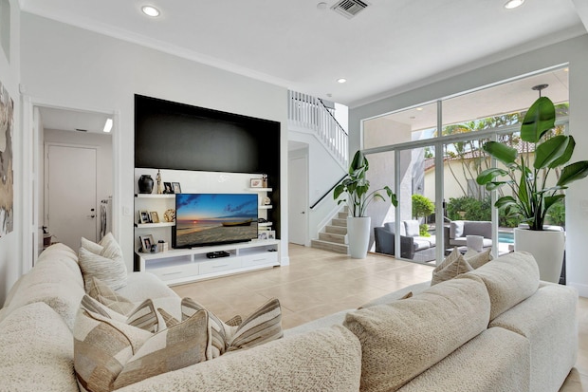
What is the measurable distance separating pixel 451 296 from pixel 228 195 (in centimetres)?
387

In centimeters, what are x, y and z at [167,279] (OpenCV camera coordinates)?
(-169, 111, 400)

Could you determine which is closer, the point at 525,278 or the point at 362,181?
the point at 525,278

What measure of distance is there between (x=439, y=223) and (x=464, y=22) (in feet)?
10.0

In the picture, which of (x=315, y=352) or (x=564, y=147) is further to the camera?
(x=564, y=147)

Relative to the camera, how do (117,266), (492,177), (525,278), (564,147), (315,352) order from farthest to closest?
(492,177)
(564,147)
(117,266)
(525,278)
(315,352)

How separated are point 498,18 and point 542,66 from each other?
1.13 m

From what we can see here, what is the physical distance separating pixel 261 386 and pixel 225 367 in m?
0.09

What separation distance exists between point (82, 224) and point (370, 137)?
20.7 feet

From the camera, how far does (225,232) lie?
15.1 feet

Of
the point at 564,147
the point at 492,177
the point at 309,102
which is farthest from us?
the point at 309,102

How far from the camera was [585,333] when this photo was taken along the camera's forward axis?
8.59ft

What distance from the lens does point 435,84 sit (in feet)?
16.6

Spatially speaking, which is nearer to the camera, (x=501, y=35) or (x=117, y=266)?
(x=117, y=266)

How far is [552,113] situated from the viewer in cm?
326

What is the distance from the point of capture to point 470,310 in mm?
1125

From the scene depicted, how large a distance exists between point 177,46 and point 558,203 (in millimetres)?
5362

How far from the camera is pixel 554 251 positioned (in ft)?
10.4

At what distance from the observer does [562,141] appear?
312 centimetres

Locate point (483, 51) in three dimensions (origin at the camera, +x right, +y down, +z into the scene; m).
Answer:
(2.64, -2.01, 4.15)

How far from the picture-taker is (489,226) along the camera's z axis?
4514 mm

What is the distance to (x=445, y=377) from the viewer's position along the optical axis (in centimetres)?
92

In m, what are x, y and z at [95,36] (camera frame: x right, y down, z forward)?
(-2.36, -1.89, 3.54)
